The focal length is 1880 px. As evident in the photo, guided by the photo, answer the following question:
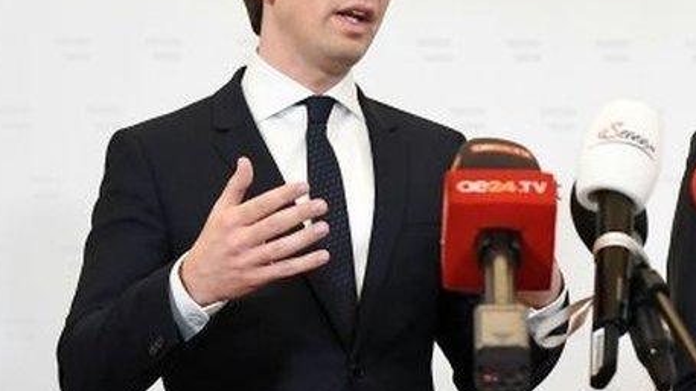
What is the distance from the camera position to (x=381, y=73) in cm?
382

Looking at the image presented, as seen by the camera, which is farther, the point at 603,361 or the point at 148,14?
the point at 148,14

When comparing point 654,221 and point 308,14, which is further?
point 654,221

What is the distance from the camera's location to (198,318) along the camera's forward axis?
2.27m

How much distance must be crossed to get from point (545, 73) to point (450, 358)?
1265mm

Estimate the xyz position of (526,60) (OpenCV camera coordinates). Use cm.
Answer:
(36, -28, 383)

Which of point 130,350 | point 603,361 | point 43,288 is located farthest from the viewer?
point 43,288

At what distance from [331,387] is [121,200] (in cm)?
39

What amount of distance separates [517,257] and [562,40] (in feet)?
6.77

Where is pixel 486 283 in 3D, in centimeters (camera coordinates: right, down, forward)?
(13, 8, 174)

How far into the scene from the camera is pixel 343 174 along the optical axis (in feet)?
8.54

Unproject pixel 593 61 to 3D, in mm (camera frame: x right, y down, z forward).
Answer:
(499, -273, 3823)

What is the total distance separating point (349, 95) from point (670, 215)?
4.16 feet

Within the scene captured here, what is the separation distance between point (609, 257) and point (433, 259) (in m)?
0.77

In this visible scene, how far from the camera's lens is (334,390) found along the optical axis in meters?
2.42

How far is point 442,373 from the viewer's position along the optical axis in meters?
3.74

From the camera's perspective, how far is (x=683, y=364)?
2.67 m

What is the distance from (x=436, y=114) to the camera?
12.5ft

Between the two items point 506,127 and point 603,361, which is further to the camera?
point 506,127

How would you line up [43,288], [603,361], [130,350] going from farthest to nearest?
[43,288] → [130,350] → [603,361]

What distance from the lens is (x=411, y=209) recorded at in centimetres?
256

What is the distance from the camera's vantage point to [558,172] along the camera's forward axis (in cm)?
377

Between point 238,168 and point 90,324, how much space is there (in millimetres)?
310
